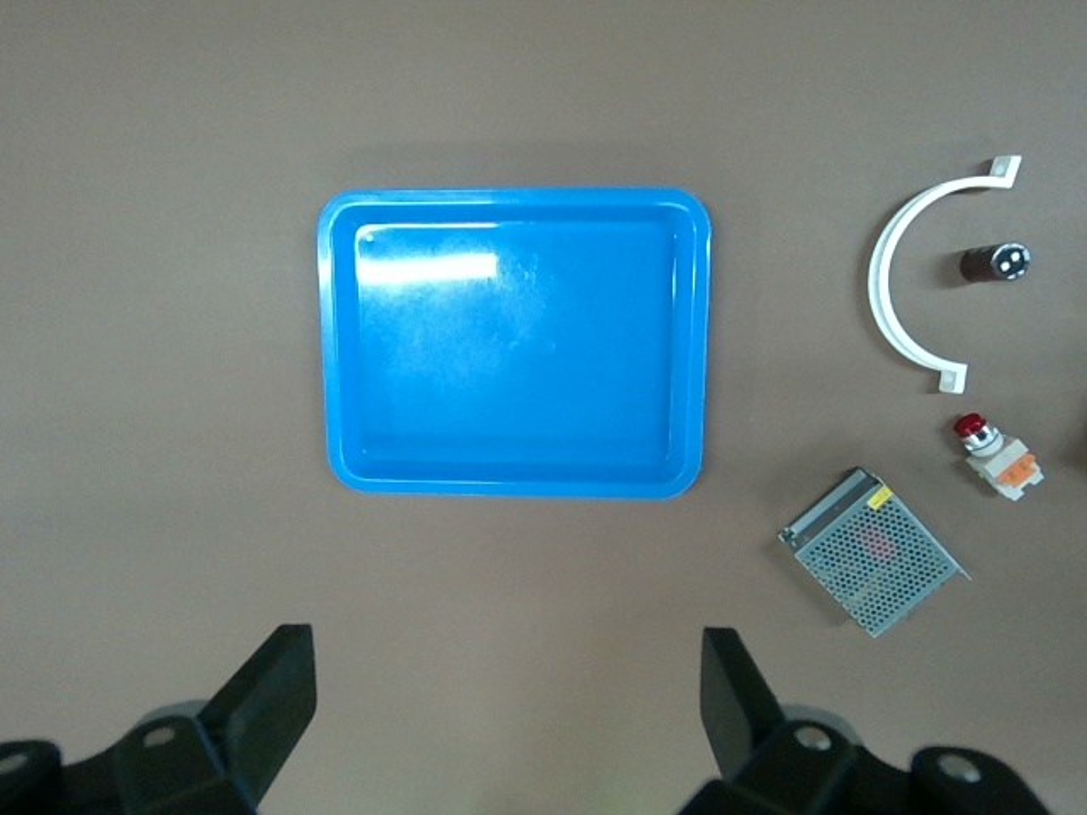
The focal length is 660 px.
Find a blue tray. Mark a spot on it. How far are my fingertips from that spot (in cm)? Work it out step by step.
Where the fingertips would meet: pixel (507, 663), depth ≈ 16.4 cm
Blue tray: pixel (515, 331), depth ≈ 59.4 cm
Ahead = object depth - fingertip depth = 59.4 - 16.4 = 43.0 cm
Right of the fingertips ≈ -2.0 cm
Down from the fingertips ≈ -13.7 cm
Straight-line distance = √(ahead² + right² + down²) = √(43.0² + (-2.0)² + (-13.7)²) = 45.2 cm
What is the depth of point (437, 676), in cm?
65.5
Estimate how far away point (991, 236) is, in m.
0.562
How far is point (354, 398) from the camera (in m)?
0.605
